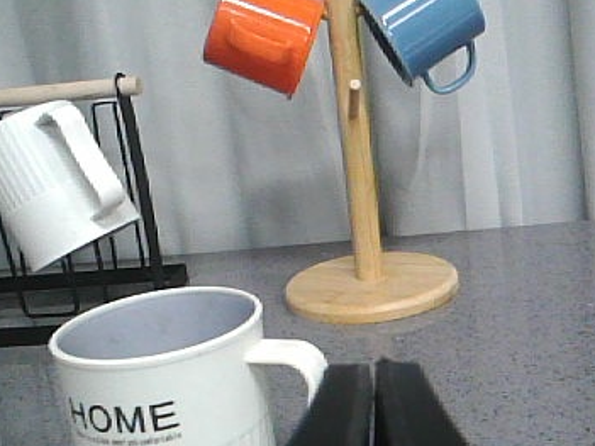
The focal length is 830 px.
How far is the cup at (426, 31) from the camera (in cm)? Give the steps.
Actual size ~ 7.1 cm
Edge pixels: (387, 55), (476, 2)
Size in pixels = sqrt((476 - 387)**2 + (55 - 2)**2) = 104 px
Distance from the camera = focal length * actual size / size in pixels = 830 * 7.1 / 104 = 56.7 cm
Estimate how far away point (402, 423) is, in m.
0.094
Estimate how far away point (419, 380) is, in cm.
10.4
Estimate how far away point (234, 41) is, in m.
0.574
